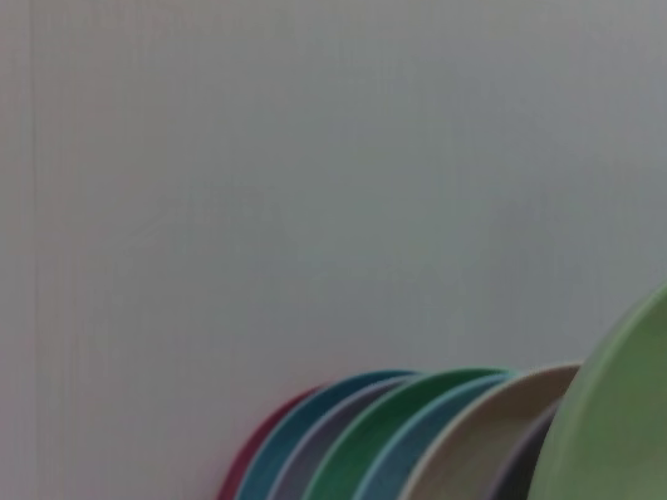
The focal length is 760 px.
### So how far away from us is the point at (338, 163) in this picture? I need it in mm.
436 mm

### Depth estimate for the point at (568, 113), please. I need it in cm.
46.0 cm

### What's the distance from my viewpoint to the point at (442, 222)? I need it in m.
0.443 m

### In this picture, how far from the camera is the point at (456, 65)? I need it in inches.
17.9 in

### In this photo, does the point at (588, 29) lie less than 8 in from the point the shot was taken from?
No

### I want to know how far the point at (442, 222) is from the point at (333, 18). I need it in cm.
13.4 cm

